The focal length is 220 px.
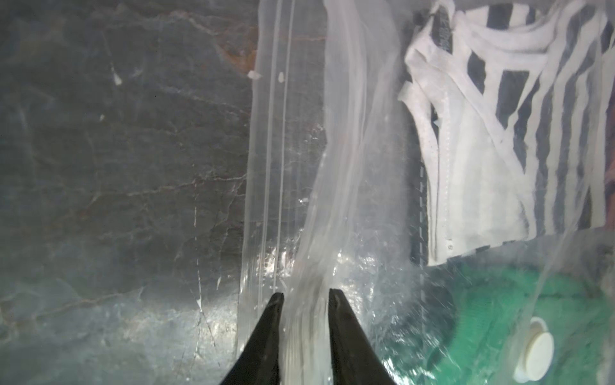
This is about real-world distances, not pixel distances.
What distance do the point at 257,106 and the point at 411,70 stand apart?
98mm

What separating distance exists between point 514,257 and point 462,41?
0.154 m

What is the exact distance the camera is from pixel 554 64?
18.9cm

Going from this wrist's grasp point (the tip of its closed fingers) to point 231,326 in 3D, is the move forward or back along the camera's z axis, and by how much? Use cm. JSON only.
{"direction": "forward", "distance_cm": 1.9}

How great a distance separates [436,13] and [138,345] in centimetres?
23.9

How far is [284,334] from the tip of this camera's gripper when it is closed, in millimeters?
22

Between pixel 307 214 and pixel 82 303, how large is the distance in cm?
10.8

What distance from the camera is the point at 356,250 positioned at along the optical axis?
0.453 ft

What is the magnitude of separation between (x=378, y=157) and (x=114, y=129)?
0.136m

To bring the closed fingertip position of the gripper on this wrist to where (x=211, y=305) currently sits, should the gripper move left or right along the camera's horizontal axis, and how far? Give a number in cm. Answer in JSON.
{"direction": "left", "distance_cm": 4.9}

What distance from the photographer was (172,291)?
0.341ft

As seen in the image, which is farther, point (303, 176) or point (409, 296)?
point (409, 296)

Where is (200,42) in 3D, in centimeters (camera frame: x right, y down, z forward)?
(-5.0, -6.5, 10.2)

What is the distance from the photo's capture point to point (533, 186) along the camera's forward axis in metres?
0.184

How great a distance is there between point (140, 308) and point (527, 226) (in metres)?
0.269

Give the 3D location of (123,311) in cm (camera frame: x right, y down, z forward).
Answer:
(-8.3, 5.3, 9.8)

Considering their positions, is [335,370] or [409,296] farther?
[409,296]

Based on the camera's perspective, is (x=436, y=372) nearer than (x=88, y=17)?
No

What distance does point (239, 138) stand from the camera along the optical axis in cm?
11.0

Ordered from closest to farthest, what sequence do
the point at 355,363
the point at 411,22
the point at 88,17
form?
the point at 355,363
the point at 88,17
the point at 411,22

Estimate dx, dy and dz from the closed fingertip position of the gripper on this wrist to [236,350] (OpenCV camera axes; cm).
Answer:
(-3.8, 3.2, 2.1)

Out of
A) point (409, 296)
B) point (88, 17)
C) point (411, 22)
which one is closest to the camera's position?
point (88, 17)

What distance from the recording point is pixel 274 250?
0.394 feet

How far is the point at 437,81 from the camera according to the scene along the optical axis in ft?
0.451

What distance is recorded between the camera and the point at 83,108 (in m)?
0.089

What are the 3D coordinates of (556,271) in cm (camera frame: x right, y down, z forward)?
(22.3, 7.0, 19.1)

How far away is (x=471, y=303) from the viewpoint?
14.6 centimetres
